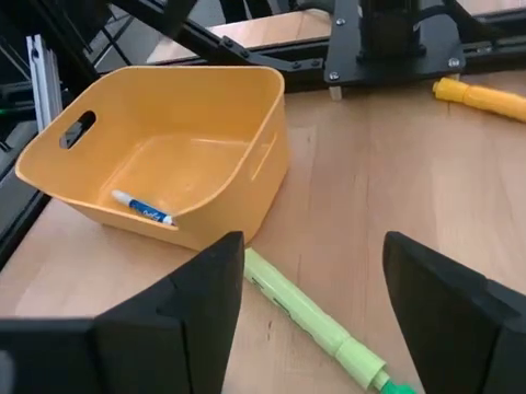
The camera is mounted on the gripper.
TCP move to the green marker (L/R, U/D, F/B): Right by 10 mm / down by 89 mm / forward by 76 mm
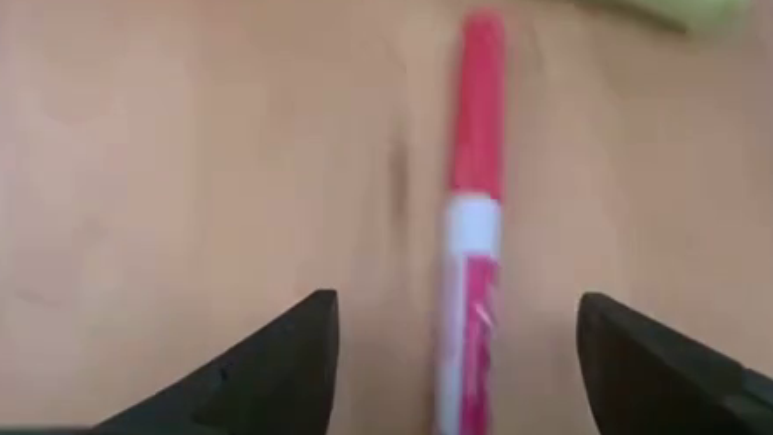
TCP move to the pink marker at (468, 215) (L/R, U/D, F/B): Right by 3 mm / up by 16 mm / forward by 21 mm
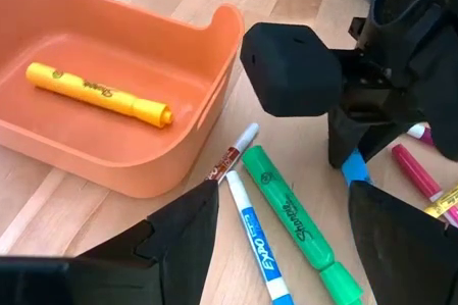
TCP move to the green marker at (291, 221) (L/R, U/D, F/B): Right by 18 mm / down by 71 mm / forward by 91 mm
